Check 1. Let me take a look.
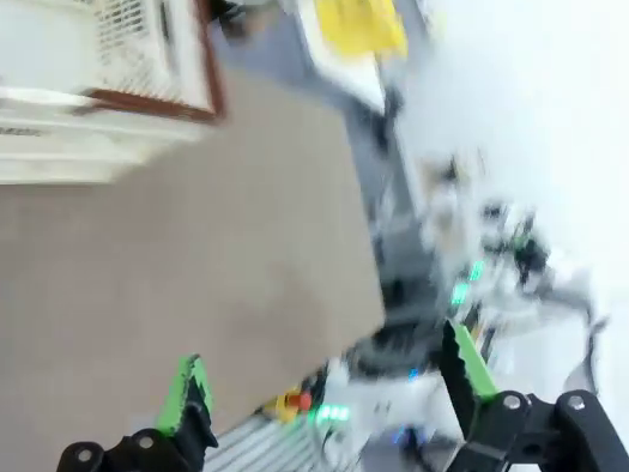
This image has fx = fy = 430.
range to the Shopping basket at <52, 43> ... 43.7 cm
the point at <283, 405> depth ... 84.6 cm
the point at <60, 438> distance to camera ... 37.0 cm
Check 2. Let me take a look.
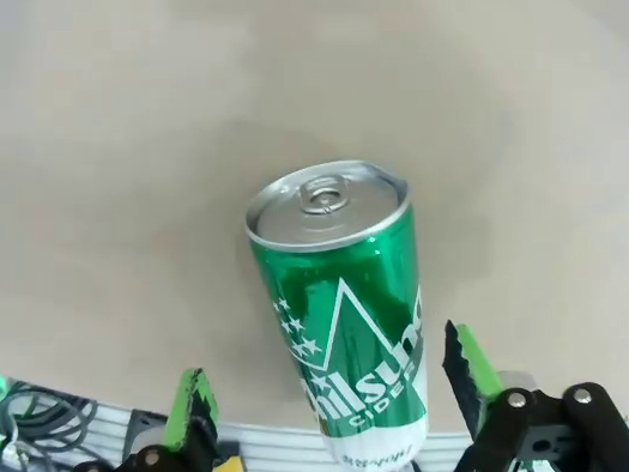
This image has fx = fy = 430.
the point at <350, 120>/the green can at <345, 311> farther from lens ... The point at <350, 120>
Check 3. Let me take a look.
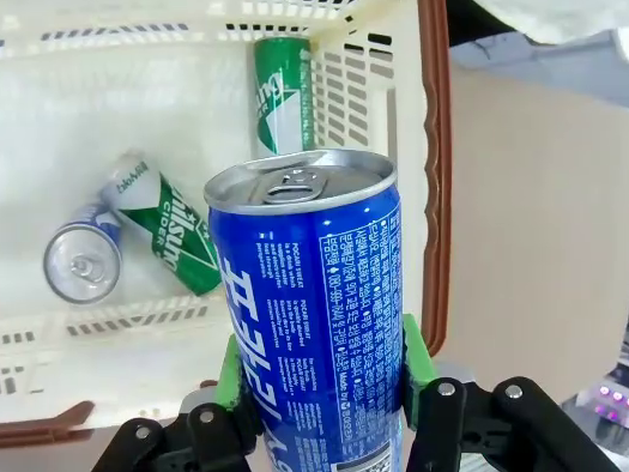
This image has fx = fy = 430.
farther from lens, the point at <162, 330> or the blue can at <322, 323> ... The point at <162, 330>
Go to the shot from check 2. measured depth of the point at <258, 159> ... 15.3 cm
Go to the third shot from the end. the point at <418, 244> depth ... 308.5 cm
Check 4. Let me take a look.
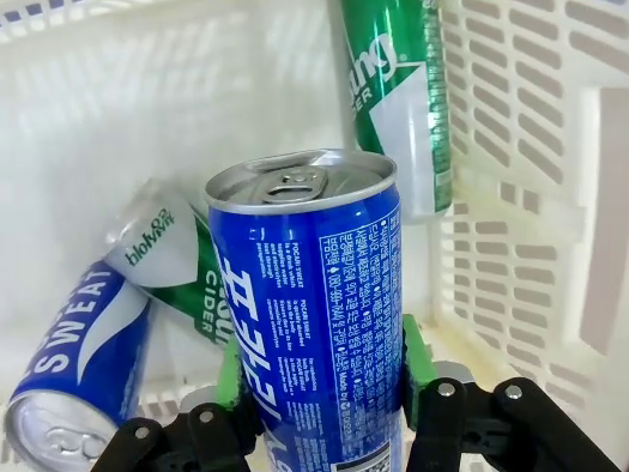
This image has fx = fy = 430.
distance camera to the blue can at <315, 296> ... 10.2 cm
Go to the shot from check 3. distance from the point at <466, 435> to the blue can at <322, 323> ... 5.0 cm
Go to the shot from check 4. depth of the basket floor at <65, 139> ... 21.7 cm
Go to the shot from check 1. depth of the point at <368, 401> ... 97.7 cm
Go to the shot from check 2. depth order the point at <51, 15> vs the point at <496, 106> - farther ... The point at <496, 106>
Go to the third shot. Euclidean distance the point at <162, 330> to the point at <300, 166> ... 25.2 cm
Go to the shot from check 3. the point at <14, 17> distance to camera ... 20.5 cm
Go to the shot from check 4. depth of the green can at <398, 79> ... 20.4 cm
